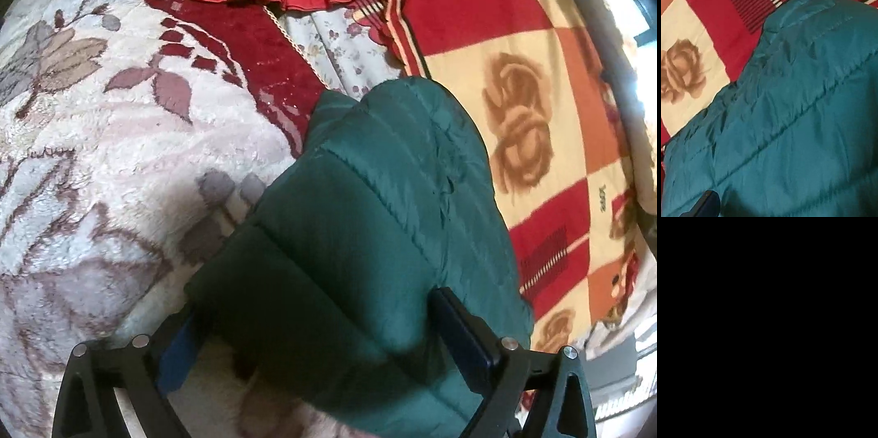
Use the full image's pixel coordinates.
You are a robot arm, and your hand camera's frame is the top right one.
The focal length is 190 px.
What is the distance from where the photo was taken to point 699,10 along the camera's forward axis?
13.04 inches

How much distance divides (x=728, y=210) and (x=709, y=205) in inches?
0.65

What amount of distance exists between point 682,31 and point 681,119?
0.681 ft

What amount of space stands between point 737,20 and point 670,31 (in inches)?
7.17

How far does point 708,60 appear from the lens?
354 millimetres

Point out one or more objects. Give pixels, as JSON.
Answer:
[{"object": "jacket", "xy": [826, 141]}]

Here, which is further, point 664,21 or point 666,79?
point 666,79

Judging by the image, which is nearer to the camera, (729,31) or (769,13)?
(769,13)

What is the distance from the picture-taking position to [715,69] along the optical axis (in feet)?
1.149

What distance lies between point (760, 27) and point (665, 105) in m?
0.326

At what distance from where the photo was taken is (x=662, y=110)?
46.0cm

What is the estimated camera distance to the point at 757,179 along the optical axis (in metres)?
0.104

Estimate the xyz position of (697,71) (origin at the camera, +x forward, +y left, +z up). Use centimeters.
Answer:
(37.3, 15.2, 8.0)

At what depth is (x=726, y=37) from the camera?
0.326 metres

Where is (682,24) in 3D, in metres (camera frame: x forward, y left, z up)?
(0.353, 0.193, 0.187)

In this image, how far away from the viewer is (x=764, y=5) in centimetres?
28.2

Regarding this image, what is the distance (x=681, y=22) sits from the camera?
0.352 metres
